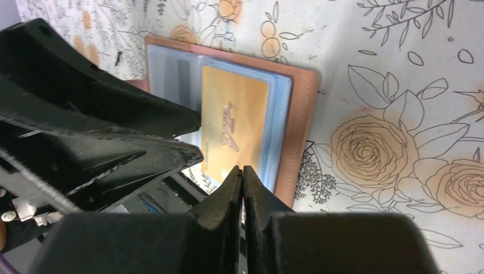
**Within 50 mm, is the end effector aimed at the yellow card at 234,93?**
yes

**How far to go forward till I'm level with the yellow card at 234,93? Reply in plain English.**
Ignoring sideways offset, the yellow card at 234,93 is ahead of the fingertips along the approach axis by 1.7 in.

